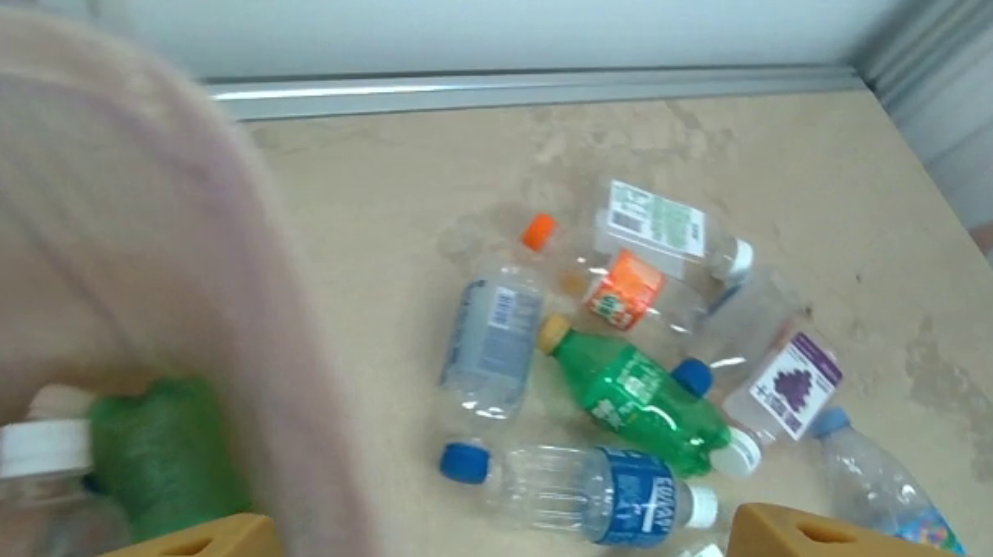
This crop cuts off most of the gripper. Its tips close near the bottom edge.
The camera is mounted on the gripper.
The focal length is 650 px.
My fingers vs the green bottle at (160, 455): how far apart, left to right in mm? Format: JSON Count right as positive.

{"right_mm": -145}

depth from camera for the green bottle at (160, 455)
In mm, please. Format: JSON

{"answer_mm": 275}

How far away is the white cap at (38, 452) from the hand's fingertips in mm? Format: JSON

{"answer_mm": 250}

